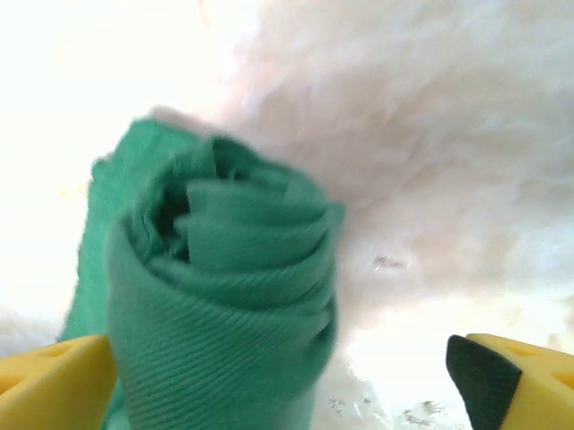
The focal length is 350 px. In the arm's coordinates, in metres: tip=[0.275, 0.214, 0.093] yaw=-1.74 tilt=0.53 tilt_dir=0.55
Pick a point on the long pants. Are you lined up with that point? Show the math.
Long pants: pixel (224, 269)
Going straight down, the gripper lands at: (305, 333)
Gap right in the picture: about -0.025 m
Gap up in the picture: about 0.019 m
Picture right, in the arm's axes = (cos(yaw), sin(yaw)) = (cos(-1.74), sin(-1.74)) = (-0.168, -0.986)
Picture up, in the arm's axes = (-sin(yaw), cos(yaw)) = (0.986, -0.168)
Move = gap right * picture right + gap up * picture up = -0.025 * (-0.168, -0.986) + 0.019 * (0.986, -0.168) = (0.023, 0.021) m
New position = tip + move = (0.275, 0.214) + (0.023, 0.021) = (0.298, 0.235) m
Distance to move = sqrt(0.023^2 + 0.021^2) = 0.031 m
Lined up (within 0.02 m)? 0.031 >= 0.02, so no
